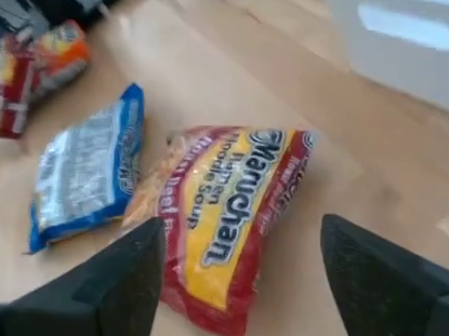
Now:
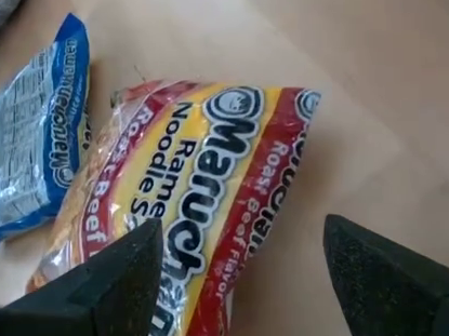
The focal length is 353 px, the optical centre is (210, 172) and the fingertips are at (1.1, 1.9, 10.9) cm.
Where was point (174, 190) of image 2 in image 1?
[230, 179]
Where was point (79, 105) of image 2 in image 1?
[137, 141]
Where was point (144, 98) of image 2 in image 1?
[203, 132]
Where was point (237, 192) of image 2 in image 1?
[270, 181]
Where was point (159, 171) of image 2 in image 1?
[218, 169]
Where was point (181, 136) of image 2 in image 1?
[233, 151]
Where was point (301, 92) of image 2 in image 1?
[305, 133]
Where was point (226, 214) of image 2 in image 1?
[264, 191]
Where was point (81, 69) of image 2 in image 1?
[140, 118]
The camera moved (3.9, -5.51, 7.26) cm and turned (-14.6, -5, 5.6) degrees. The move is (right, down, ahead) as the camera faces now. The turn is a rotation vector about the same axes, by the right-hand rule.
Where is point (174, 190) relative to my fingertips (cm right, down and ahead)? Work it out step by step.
Same point in image 1: (230, 179)
Lens distortion: small
Corrected for the turn = (230, 179) rotated by (14.6, 5, -5.6) degrees = (258, 84)
Disparity in y = 84 - 190 = -106 px
Pixels from centre = 84 - 172 = -88 px
Depth = (focal length * move down - pixels from centre * move ahead) / disparity = (353 * (-5.51) - (-88) * 7.26) / (-106) = (-1945.03 - (-638.88)) / (-106) = -1306.15 / (-106) = 12.3 cm
Right of the camera = (x - centre x) * depth / focal length = (174 - 210) * 12.3 / 353 = -1.3 cm
Down from the camera = (y - centre y) * depth / focal length = (190 - 172) * 12.3 / 353 = 0.6 cm
Offset = (right, down, depth) - fingertips = (-1.3, 0.6, 12.3) - (1.1, 1.9, 10.9) = (-2.4, -1.3, 1.4) cm
Would the fingertips close on that exact spot? no
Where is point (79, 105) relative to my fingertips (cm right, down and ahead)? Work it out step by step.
Same point in image 1: (137, 141)
Lens distortion: small
Corrected for the turn = (137, 141) rotated by (14.6, 5, -5.6) degrees = (158, 54)
Disparity in x = 158 - 79 = 79 px
Pixels from centre = 158 - 210 = -52 px
Depth = (focal length * move right - pixels from centre * move ahead) / disparity = (353 * 3.9 - (-52) * 7.26) / 79 = (1376.7 - (-377.52)) / 79 = 1754.22 / 79 = 22.2 cm
Right of the camera = (x - centre x) * depth / focal length = (79 - 210) * 22.2 / 353 = -8.2 cm
Down from the camera = (y - centre y) * depth / focal length = (105 - 172) * 22.2 / 353 = -4.2 cm
Offset = (right, down, depth) - fingertips = (-8.2, -4.2, 22.2) - (1.1, 1.9, 10.9) = (-9.3, -6.1, 11.3) cm
Would the fingertips close on that exact spot? no
